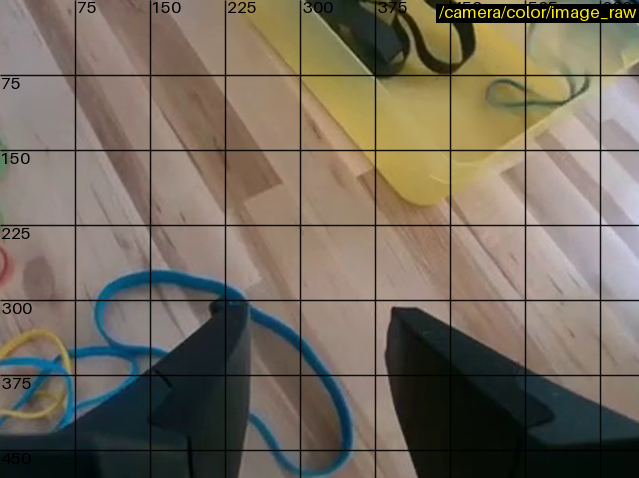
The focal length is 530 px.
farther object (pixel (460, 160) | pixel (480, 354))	pixel (460, 160)
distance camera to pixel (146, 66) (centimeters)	34
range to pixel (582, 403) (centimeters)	7
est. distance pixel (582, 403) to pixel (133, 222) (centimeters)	27
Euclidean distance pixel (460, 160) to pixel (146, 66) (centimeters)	22
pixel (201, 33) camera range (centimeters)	36
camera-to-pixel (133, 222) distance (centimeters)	30
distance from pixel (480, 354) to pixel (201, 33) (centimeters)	34
